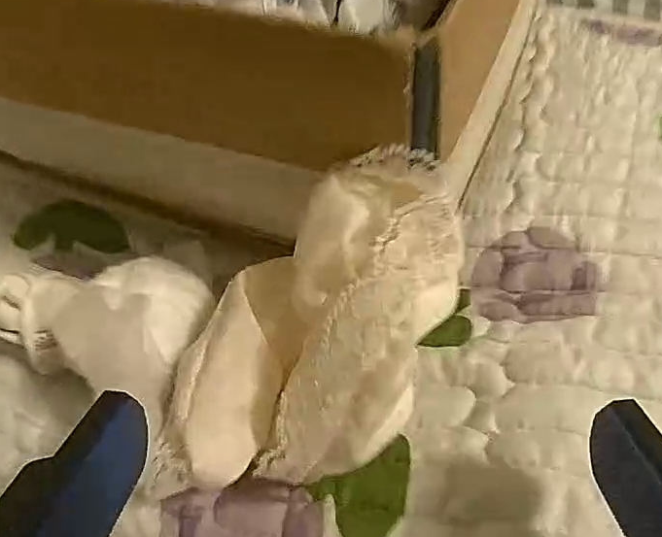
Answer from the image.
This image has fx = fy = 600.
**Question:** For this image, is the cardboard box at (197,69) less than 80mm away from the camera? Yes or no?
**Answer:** No

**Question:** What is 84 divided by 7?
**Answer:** 12

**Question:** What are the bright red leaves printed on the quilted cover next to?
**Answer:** The leaves are green, not red; they're near purple flowers.

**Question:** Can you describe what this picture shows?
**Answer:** Two dark gripper fingertips reach toward a pale, lace-trimmed fabric item and another white cloth item lying on a quilted floral cover beside an open box.

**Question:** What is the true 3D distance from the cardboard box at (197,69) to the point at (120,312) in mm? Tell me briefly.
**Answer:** Roughly 65mm.

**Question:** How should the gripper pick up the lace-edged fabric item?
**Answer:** Pinch a thick fold of the fabric gently and lift slowly so the lace doesn't snag or tear.

